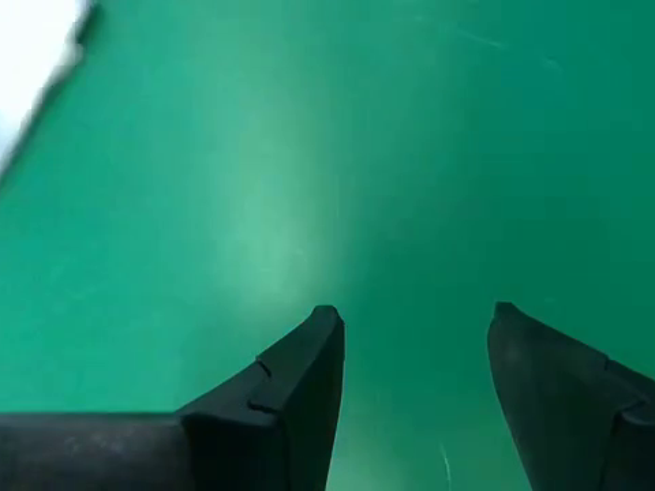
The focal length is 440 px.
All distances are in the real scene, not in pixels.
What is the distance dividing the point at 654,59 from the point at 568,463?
143mm

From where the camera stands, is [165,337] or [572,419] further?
[165,337]

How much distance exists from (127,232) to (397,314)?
0.093 metres

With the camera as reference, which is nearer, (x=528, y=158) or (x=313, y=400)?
(x=313, y=400)

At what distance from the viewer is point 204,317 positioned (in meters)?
0.146

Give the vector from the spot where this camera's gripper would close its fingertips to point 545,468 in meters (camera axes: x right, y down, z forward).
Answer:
(0.017, 0.019, -0.034)

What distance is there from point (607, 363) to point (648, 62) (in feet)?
0.412

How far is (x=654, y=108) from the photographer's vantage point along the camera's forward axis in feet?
0.453

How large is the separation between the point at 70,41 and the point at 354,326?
13.5cm

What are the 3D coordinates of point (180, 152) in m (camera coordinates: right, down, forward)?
(-0.048, -0.031, 0.153)

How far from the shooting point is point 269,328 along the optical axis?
5.65 inches

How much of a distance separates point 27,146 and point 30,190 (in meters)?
0.015

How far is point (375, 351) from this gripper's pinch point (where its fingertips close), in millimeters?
36

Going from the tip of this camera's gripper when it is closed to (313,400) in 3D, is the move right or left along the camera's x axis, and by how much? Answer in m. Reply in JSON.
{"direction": "left", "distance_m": 0.024}

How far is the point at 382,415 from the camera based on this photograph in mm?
137

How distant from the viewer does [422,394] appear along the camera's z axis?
5.39 inches

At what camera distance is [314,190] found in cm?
14.7

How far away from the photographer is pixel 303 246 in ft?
0.477

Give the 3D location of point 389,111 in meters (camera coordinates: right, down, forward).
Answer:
(0.021, -0.045, 0.146)

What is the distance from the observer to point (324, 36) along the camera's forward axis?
15.1 centimetres

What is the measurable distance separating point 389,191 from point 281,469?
0.331 ft

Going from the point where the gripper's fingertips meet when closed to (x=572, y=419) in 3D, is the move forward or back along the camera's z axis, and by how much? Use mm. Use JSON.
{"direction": "back", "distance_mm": 43}

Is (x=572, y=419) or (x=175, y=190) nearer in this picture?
(x=572, y=419)

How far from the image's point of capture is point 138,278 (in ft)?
0.494

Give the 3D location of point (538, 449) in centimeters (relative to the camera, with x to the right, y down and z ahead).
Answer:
(3.9, 3.7, 7.6)
